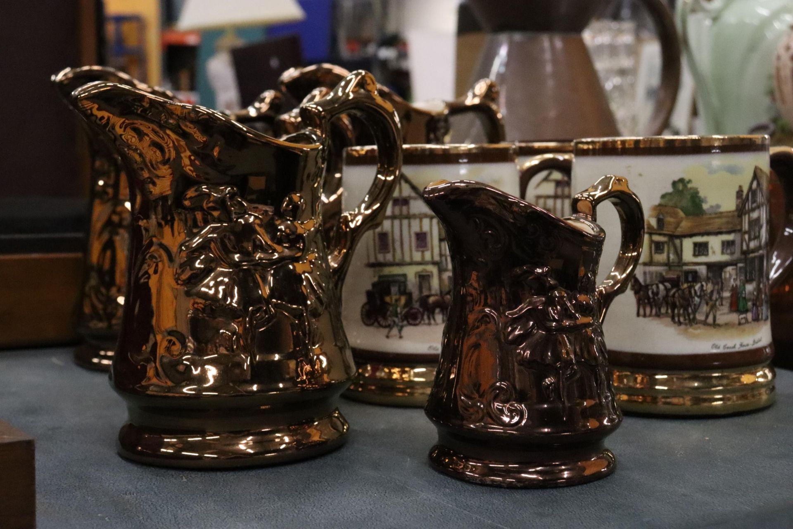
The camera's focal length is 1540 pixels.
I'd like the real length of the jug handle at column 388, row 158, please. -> about 90 mm
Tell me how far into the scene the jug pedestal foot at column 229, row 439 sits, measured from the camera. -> about 576 mm
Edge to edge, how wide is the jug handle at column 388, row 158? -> about 31 mm
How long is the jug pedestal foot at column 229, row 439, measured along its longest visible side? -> about 86 mm
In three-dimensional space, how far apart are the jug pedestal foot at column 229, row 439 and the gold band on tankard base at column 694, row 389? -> about 198 mm
